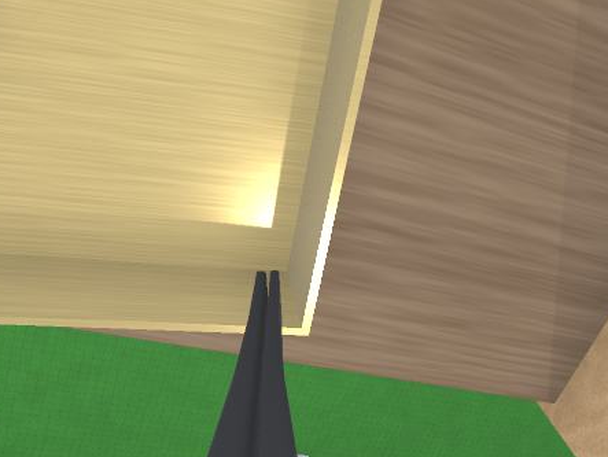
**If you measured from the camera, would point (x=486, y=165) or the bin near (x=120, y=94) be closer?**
bin near (x=120, y=94)

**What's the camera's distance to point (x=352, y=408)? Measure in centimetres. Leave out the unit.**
162.6

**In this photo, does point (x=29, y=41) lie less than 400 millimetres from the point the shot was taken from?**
yep

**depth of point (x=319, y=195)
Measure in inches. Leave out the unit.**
9.9

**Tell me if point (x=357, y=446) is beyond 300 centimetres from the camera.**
nope

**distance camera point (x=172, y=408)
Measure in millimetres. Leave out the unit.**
1517

